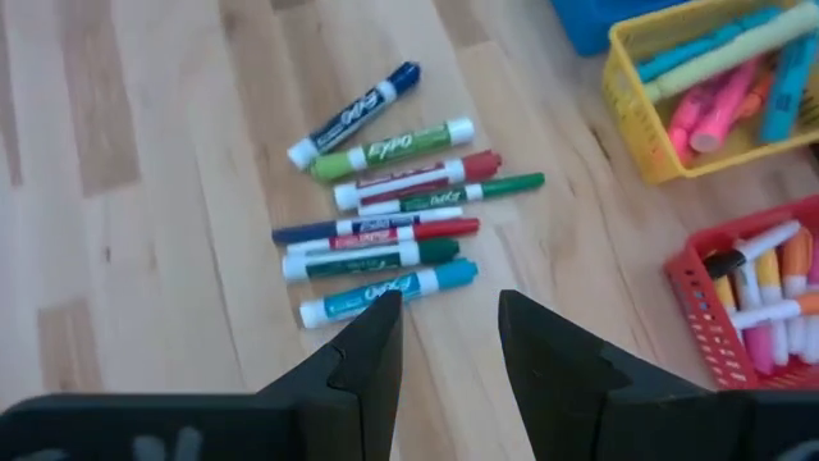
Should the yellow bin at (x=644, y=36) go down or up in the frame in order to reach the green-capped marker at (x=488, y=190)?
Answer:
down
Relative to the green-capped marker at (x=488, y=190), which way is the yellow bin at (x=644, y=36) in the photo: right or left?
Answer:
right
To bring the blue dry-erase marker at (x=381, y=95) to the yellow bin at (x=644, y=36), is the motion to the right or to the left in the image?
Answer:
right
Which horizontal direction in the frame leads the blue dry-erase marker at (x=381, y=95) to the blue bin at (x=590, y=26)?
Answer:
right
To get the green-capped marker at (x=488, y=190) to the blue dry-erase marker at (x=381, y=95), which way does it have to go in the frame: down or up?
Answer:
up
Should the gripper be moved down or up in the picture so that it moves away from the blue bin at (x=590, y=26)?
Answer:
down
